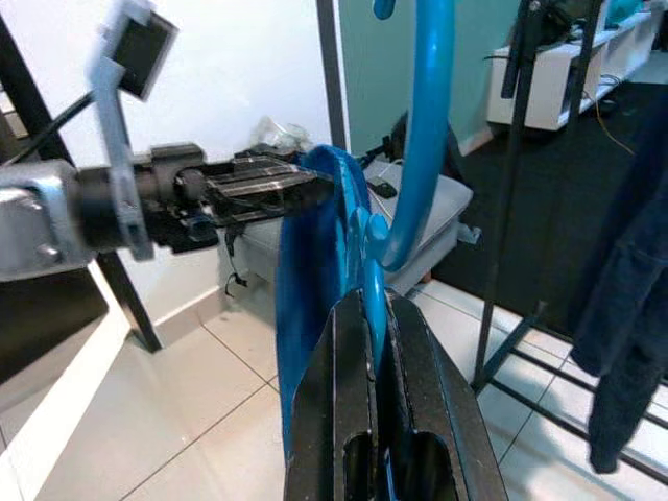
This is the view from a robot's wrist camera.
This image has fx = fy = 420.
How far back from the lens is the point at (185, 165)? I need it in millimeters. 220 mm
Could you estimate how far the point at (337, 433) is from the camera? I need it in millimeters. 62 mm
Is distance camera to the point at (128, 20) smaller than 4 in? no
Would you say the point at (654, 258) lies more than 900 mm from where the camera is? no
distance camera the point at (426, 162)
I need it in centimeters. 6.5 cm
